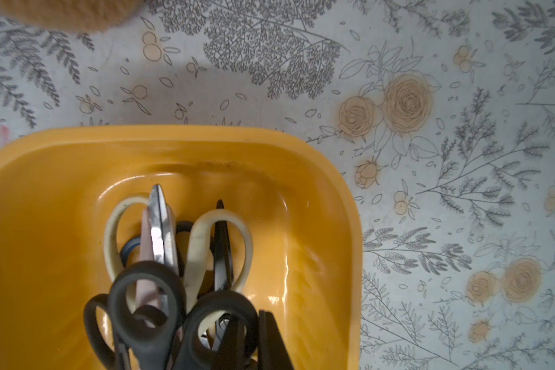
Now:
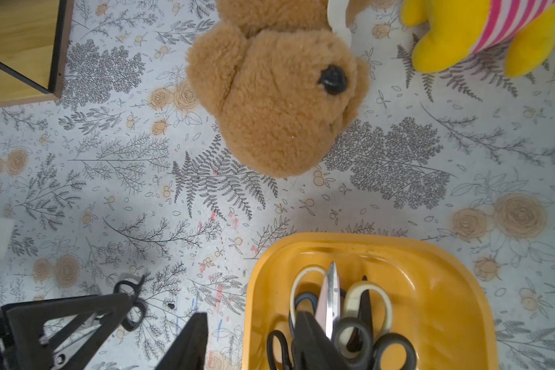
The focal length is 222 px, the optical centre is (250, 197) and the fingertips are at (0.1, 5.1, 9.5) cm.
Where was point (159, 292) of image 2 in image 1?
out of view
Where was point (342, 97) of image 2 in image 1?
out of view
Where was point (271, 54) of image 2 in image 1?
out of view
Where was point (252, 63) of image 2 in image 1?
out of view
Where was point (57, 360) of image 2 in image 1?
out of view
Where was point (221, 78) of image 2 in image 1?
out of view
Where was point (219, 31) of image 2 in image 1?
out of view
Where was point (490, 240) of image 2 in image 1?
[375, 138]
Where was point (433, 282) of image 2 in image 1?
[305, 197]
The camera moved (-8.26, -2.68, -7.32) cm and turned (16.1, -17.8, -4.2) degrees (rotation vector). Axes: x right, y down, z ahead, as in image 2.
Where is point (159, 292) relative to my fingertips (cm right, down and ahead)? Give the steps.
In image 1: out of view, so can't triangulate
Depth ~ 25.9 cm
Right of the camera ~ -10.7 cm
Down from the camera ~ 10.4 cm
Offset = (right, down, depth) - fingertips = (-10.7, 10.4, 25.9) - (0.1, 5.1, 9.5) = (-10.8, 5.3, 16.4) cm
If I closed now, would that point be between the fingertips? no
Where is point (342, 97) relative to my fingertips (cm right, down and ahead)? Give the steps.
In image 1: out of view, so can't triangulate
Depth ~ 15.5 cm
Right of the camera ~ 6.4 cm
Down from the camera ~ -6.5 cm
Offset = (right, down, depth) - fingertips = (6.4, -6.5, 15.5) - (0.1, 5.1, 9.5) = (6.3, -11.6, 6.0) cm
If I closed now, would that point be between the fingertips? no
